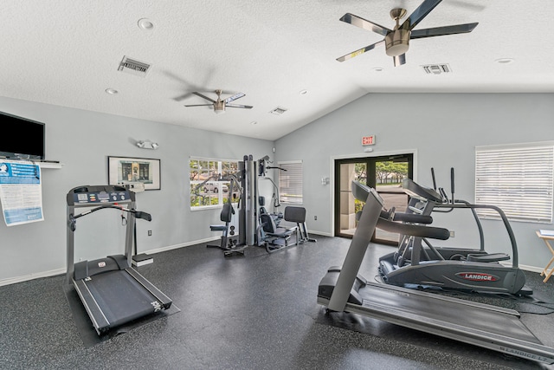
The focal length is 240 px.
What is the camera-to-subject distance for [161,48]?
9.71ft

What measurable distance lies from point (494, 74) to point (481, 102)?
3.60ft

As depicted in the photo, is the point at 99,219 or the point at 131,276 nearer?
the point at 131,276

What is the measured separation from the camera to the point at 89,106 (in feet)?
13.1

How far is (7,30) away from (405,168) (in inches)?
253

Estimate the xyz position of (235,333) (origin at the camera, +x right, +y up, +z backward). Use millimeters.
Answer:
(-411, -1480, -2357)

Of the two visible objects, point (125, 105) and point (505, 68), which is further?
point (125, 105)

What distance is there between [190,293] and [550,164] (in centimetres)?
580

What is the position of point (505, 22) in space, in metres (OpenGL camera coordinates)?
(2.11, 1.49, -2.18)

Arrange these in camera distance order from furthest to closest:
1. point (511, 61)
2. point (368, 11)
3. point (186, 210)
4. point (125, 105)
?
point (186, 210) > point (125, 105) > point (511, 61) > point (368, 11)

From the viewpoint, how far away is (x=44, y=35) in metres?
2.54

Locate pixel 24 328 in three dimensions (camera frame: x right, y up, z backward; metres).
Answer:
(-2.59, -1.47, -2.42)

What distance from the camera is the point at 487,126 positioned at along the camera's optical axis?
416cm

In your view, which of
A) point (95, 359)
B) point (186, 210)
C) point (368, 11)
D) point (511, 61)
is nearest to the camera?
point (95, 359)

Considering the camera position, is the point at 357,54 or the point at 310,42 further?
the point at 310,42

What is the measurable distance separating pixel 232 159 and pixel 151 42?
3737 millimetres

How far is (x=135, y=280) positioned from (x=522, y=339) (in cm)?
421

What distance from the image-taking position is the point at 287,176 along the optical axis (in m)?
7.31

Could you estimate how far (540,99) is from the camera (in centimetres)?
374

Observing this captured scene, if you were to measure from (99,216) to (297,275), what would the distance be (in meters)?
3.66

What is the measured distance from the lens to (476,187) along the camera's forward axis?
4305 millimetres

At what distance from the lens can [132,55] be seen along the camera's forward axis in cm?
300

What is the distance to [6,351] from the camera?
209 cm
